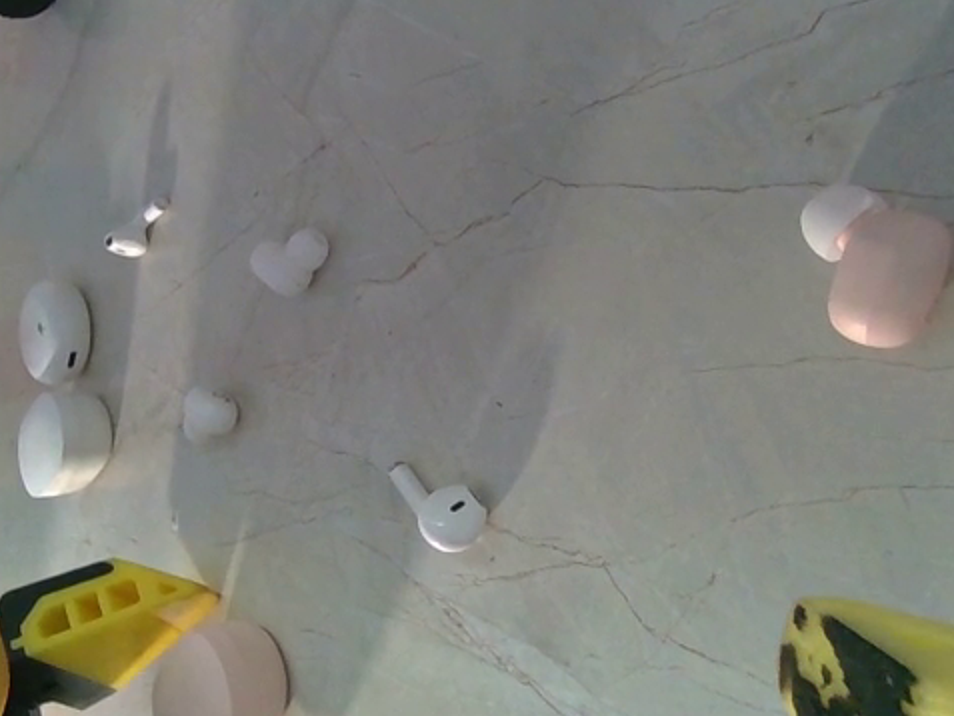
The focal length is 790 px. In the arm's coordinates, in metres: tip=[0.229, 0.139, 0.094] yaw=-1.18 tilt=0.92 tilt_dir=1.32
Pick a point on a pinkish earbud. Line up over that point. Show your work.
Pinkish earbud: at (883, 277)
Where the gripper would land: (711, 536)
Error right in the image ≈ 0.034 m
Error up in the image ≈ 0.046 m
Image right, in the arm's axes = (cos(yaw), sin(yaw)) = (cos(-1.18), sin(-1.18)) = (0.381, -0.925)
Image up, in the arm's axes = (-sin(yaw), cos(yaw)) = (0.925, 0.381)
Move = error right × image right + error up × image up = 0.034 × (0.381, -0.925) + 0.046 × (0.925, 0.381) = (0.056, -0.014) m
Goal = tip + move = (0.229, 0.139) + (0.056, -0.014) = (0.285, 0.125) m
Length of the move = √(0.056² + (-0.014)²) = 0.058 m
Lined up before moving (within 0.02 m)? 0.058 ≥ 0.02, so no
